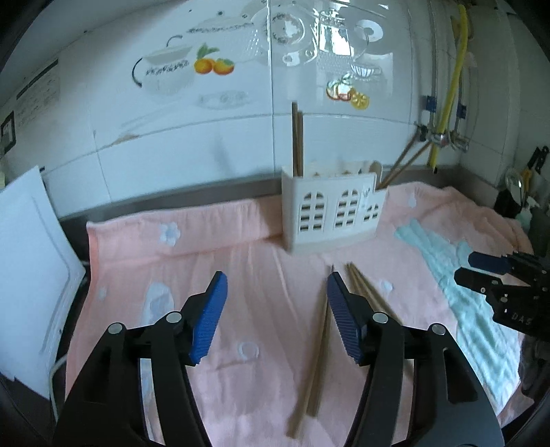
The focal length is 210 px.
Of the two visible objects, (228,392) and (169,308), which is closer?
(228,392)

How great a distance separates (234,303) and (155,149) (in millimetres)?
281

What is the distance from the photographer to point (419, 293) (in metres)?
0.272

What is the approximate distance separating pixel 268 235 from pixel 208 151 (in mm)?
185

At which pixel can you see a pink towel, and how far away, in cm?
[241,275], 32.5 cm

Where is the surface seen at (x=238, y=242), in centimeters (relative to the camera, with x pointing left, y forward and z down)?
(7.0, 37.8, 3.6)

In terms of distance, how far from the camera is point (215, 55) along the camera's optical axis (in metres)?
0.245

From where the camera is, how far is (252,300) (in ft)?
0.938

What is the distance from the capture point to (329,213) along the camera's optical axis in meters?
0.332

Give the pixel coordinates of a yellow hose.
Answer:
(454, 81)

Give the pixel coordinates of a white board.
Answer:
[28,275]

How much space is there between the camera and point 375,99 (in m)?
0.346

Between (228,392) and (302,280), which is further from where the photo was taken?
(302,280)

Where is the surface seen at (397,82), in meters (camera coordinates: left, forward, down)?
(-0.263, 0.329, -0.306)

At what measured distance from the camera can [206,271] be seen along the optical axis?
0.333 m

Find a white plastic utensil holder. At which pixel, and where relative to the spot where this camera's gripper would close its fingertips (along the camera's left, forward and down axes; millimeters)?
(332, 213), offset (-89, 203, -49)

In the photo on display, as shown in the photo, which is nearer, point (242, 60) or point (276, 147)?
point (242, 60)

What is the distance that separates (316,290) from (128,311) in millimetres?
299

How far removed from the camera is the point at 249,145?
346 mm

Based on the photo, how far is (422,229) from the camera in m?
0.418

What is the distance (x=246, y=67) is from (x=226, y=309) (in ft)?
1.209
